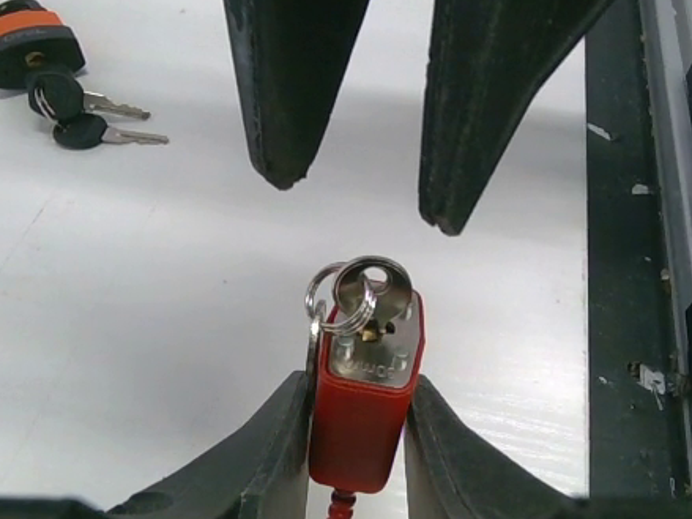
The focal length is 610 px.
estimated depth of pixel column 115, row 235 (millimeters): 267
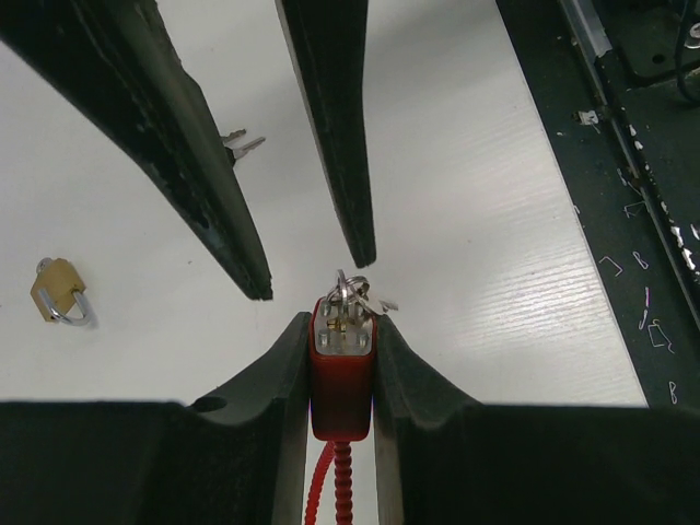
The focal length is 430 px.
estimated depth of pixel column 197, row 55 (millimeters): 402
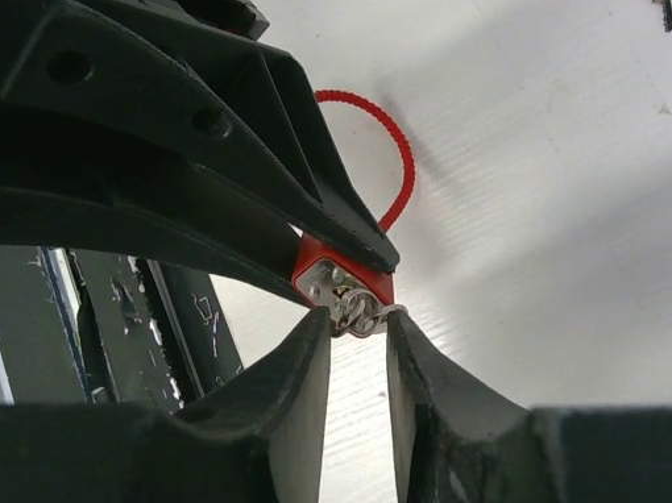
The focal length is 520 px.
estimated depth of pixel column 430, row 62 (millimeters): 256
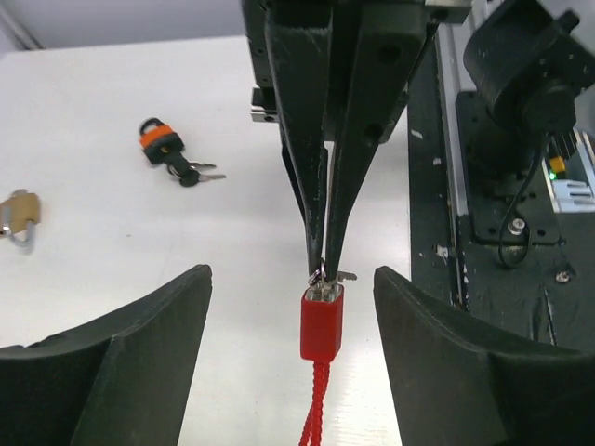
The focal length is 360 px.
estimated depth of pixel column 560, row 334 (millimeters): 273
